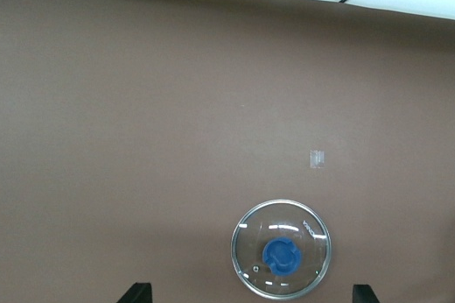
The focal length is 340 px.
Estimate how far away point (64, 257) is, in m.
0.59
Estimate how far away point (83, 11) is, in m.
0.60
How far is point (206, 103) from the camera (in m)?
0.60
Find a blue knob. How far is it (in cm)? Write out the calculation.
Position in the image: (281, 254)
Edge pixels: (270, 240), (294, 272)
Size in pixels = √((294 − 270)² + (272 − 240)²) = 40 px
Real size ≈ 6.3 cm
Depth = focal length × real size / size in pixels = 340 × 6.3 / 40 = 53.5 cm
